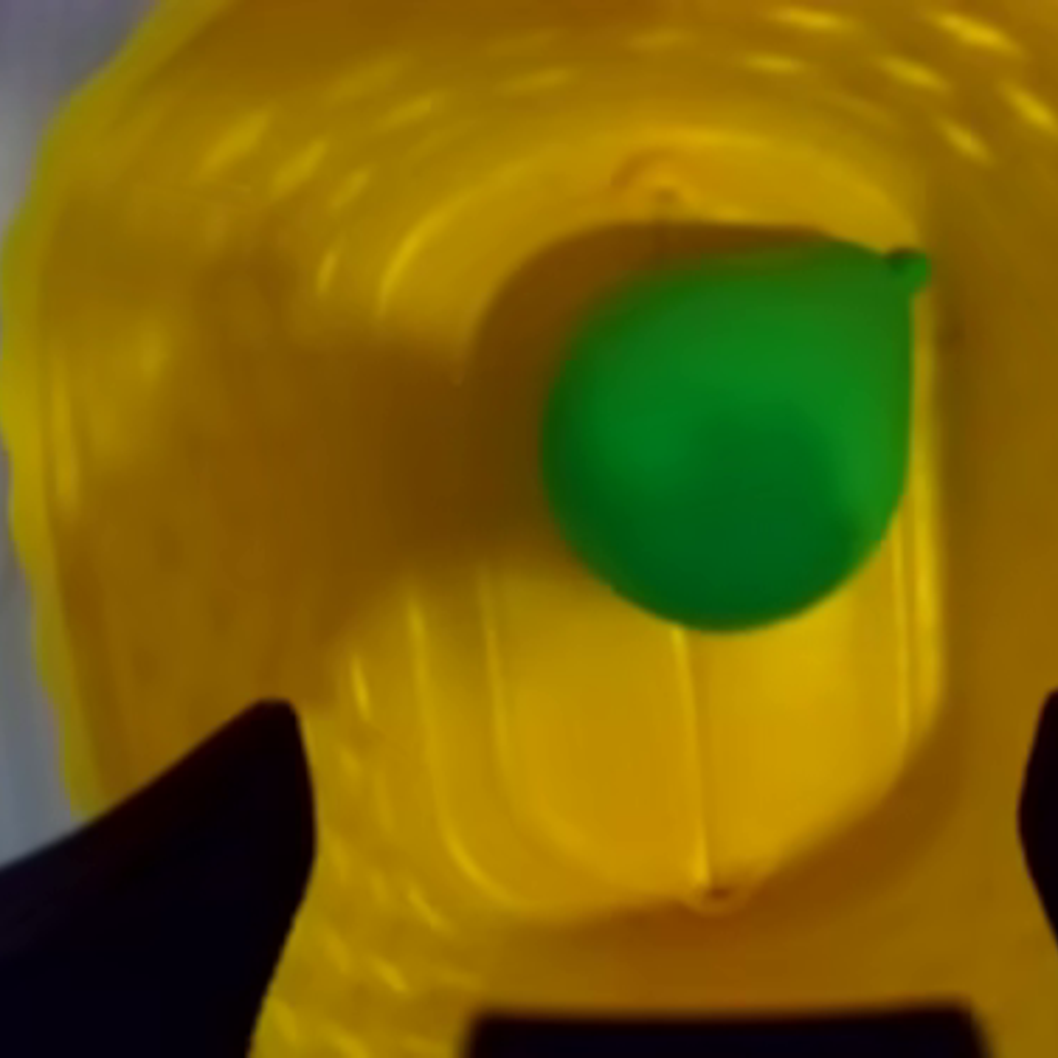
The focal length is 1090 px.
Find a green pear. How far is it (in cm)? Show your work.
Location: (730, 431)
Edge pixels: (706, 628), (747, 247)
Apparent size = √((747 − 706)² + (628 − 247)²) = 383 px
True size ≈ 7.7 cm
Distance = focal length × true size / apparent size = 1090 × 7.7 / 383 = 21.9 cm
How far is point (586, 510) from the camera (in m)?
0.211
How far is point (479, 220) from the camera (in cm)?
20.7
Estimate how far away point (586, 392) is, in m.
0.208
